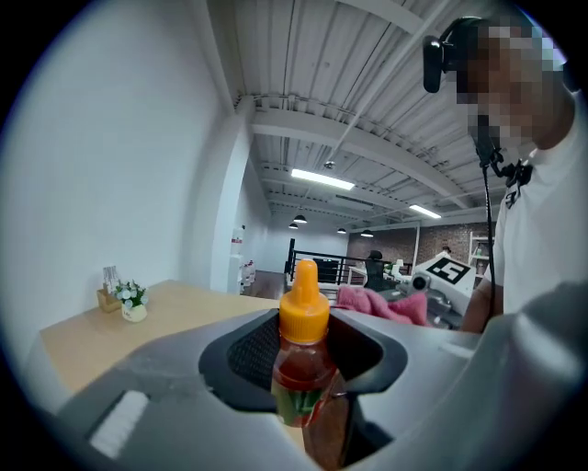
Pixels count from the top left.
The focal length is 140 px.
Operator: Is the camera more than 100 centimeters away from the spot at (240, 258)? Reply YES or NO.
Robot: YES.
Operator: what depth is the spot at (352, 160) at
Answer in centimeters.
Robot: 247.7 centimeters.
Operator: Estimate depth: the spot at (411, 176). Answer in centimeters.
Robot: 190.7 centimeters.
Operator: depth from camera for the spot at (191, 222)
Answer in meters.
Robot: 1.171 meters.
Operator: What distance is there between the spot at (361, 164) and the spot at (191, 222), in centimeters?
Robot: 304.8 centimeters.
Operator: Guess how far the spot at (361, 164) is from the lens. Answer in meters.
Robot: 2.526 meters.
